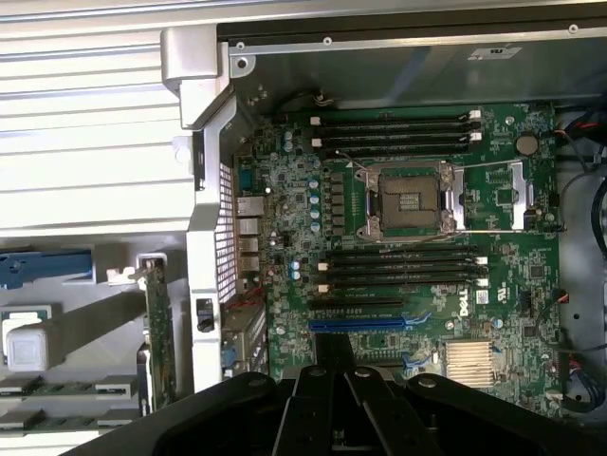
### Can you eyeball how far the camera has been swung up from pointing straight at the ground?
About 5 degrees.

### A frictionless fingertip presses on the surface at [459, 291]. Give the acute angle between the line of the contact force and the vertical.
About 5 degrees.

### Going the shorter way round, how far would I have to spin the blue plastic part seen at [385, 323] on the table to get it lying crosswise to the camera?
About 4 degrees.

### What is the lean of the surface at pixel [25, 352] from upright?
About 87 degrees.

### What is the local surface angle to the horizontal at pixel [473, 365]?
About 2 degrees.

